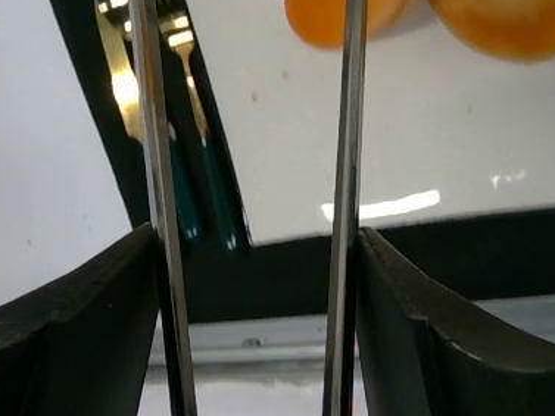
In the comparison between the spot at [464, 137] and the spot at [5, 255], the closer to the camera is the spot at [464, 137].
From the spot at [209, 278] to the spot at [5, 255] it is 19.7cm.
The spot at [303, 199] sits 34.7cm from the camera.
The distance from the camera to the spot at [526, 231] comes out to 31.4cm.
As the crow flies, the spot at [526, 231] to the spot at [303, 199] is 12.5cm.
